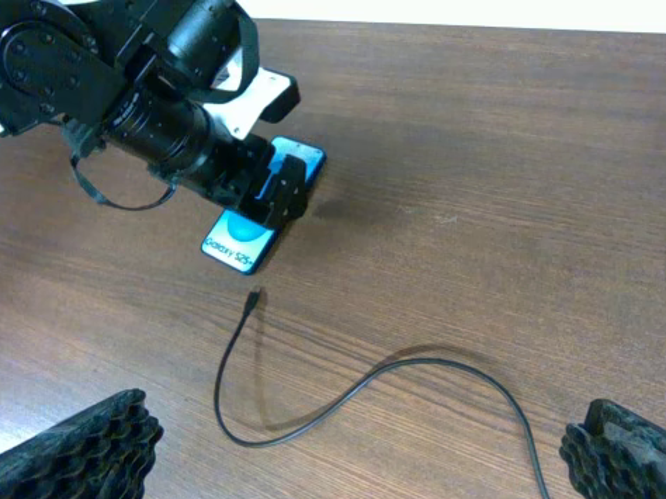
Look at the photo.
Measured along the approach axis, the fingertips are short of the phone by 37 cm.
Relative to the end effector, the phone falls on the left.
